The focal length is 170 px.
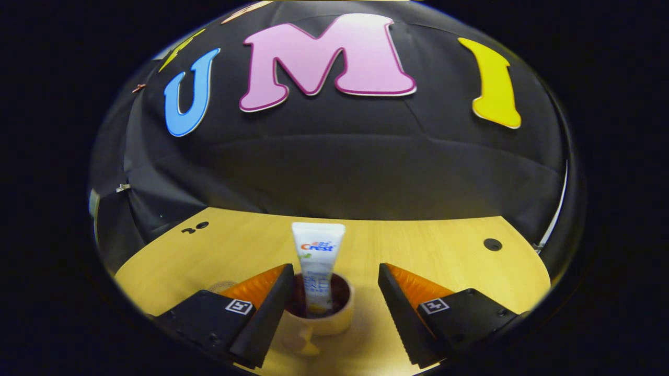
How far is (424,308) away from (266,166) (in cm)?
41.6

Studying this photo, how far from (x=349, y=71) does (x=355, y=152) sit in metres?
0.192

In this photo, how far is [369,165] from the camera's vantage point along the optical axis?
343 mm

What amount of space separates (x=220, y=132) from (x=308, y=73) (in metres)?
0.279

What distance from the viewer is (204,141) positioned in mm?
360

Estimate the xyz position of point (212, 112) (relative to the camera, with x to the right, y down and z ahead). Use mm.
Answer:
(-324, -241, 305)

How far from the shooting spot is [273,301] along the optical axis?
3.16 inches

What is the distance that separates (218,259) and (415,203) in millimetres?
495

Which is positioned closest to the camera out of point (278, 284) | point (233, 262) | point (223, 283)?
point (278, 284)

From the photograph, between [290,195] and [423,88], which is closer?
[423,88]

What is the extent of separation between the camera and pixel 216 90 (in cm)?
26.8

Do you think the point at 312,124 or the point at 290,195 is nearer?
the point at 312,124

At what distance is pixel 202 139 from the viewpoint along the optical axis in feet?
1.165

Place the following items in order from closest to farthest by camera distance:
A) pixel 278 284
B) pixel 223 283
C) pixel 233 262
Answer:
pixel 278 284
pixel 223 283
pixel 233 262

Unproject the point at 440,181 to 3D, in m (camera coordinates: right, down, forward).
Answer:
(0.242, -0.028, 0.332)

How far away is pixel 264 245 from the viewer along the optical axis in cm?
35.0

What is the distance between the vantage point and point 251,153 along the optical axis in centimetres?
36.7

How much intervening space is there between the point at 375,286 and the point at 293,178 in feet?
1.037

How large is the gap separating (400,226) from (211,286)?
1.473 ft

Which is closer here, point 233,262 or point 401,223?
point 233,262

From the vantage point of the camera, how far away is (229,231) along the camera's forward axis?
1.340 ft

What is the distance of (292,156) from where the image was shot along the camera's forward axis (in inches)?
14.10

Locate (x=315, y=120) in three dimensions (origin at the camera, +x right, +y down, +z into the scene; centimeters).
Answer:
(-4.0, -16.2, 30.4)
